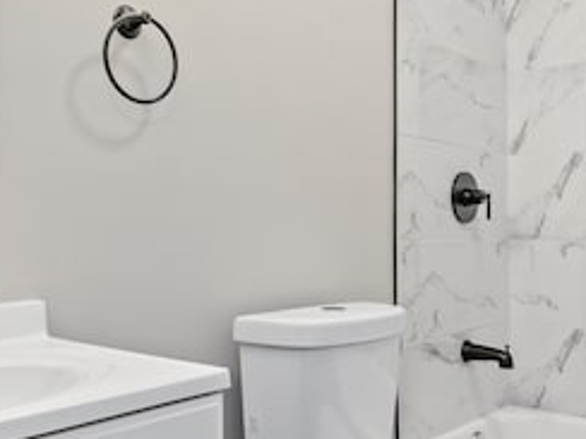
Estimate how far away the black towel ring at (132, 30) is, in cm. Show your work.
Edge pixels: (140, 9), (140, 106)
Physical size ≈ 19.4 cm
Apparent size = 106 − 9 = 97 px
Focal length ≈ 720 px
Depth = focal length × physical size / apparent size = 720 × 19.4 / 97 = 144.0 cm
